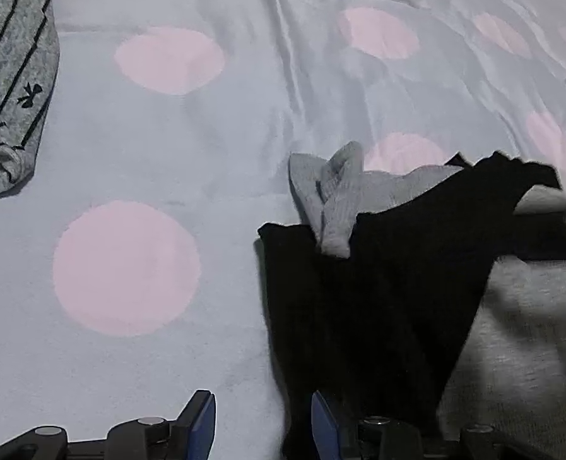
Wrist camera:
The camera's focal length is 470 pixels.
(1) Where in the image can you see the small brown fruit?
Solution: I can't answer that: there isn't a small brown fruit in the photo.
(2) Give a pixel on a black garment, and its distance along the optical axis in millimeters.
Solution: (378, 297), 211 millimetres
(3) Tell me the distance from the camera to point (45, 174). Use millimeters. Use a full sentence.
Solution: The range from the camera to point (45, 174) is 230 millimetres.
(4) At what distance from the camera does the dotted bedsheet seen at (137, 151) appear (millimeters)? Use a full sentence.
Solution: The photo places the dotted bedsheet seen at (137, 151) at a depth of 250 millimetres.
